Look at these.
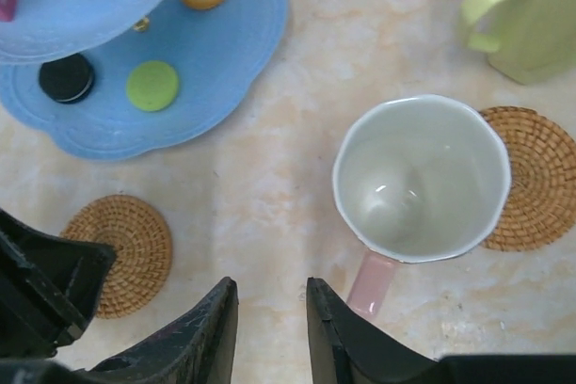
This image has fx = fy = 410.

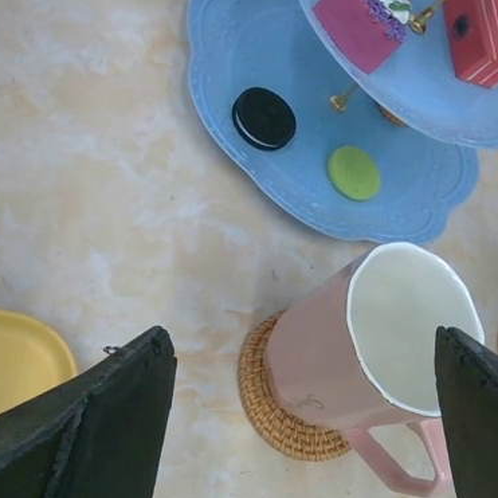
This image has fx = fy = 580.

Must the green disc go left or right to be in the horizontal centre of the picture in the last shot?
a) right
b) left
b
